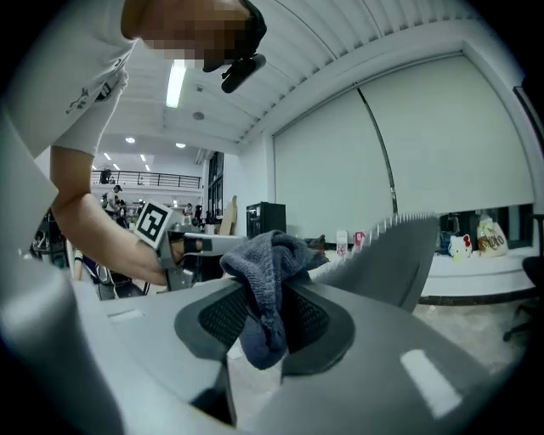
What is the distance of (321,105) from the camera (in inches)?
62.58

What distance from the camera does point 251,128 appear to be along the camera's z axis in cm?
260.1

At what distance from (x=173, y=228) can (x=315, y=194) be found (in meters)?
1.860

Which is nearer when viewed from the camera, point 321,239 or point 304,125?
point 321,239

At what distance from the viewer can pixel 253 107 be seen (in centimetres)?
200.5

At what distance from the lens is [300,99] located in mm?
1591

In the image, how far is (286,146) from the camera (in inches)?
86.96

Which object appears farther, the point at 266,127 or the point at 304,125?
the point at 266,127

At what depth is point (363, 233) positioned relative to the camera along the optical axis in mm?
1178

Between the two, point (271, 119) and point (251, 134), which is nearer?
point (271, 119)

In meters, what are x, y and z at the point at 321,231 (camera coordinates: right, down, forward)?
(0.723, 0.233, 1.757)

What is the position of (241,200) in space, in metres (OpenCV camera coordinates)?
(-0.729, -0.379, 3.150)

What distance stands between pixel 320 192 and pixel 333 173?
1.030ft

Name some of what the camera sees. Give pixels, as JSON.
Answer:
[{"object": "cloth", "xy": [264, 285]}, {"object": "chair", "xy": [395, 255]}]

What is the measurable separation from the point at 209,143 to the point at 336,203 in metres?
3.087

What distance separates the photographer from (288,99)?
1740mm

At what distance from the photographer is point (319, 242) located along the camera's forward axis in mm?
1588

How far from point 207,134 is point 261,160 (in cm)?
154.2
